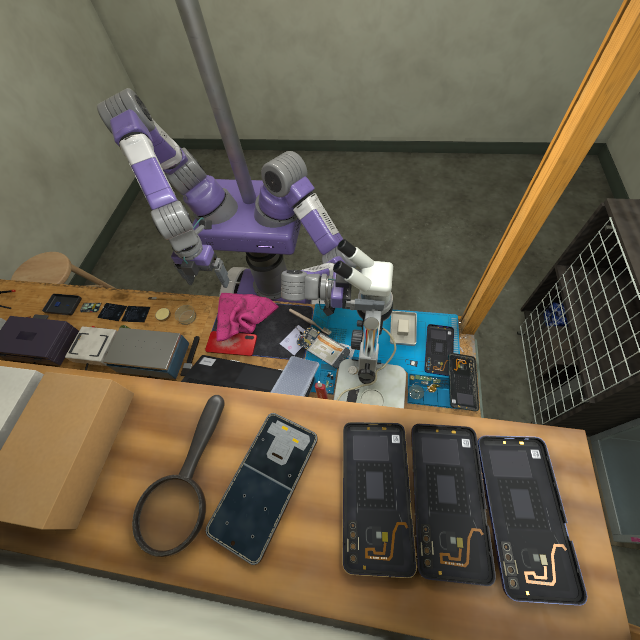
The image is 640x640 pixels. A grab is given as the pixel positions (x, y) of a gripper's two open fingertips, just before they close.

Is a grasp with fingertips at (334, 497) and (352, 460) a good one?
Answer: No

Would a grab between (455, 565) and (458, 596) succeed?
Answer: Yes

